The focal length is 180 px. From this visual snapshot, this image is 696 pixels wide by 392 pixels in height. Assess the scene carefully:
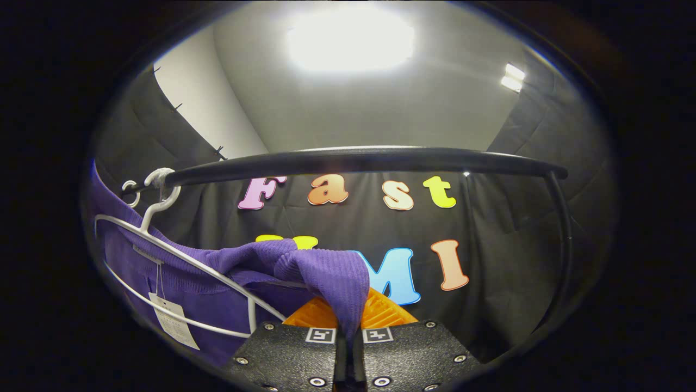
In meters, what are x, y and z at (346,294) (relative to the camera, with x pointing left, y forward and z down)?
(0.002, 0.097, 0.069)

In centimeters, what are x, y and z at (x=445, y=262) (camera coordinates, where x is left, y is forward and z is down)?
(-46.0, 69.6, 33.9)

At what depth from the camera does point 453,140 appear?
2314 mm

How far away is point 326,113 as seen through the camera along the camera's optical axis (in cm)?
197.5

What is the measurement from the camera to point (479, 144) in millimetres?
2270

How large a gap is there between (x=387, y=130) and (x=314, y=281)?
2.53 metres

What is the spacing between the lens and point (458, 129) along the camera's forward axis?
2.06 meters

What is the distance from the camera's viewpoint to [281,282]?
0.13m

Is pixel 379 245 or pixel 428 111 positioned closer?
pixel 379 245

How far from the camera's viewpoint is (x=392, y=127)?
219.4 cm

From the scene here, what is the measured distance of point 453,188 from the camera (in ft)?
3.38

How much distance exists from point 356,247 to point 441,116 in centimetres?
227.6

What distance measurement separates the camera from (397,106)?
1844mm

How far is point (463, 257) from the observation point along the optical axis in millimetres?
699

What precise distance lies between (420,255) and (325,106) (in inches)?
81.13

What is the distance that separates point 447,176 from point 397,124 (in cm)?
142.4

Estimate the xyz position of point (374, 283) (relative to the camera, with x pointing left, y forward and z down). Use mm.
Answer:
(-106, 652, 396)

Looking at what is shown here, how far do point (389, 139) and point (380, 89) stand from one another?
3.187 feet

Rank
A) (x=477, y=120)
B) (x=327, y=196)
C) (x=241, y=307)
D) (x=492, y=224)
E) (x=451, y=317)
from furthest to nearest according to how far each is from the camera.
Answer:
(x=477, y=120)
(x=327, y=196)
(x=492, y=224)
(x=451, y=317)
(x=241, y=307)

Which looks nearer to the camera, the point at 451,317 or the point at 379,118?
the point at 451,317

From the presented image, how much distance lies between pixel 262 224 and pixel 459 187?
1269 mm

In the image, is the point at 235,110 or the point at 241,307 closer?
the point at 241,307

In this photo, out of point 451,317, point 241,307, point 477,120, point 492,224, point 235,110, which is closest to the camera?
point 241,307
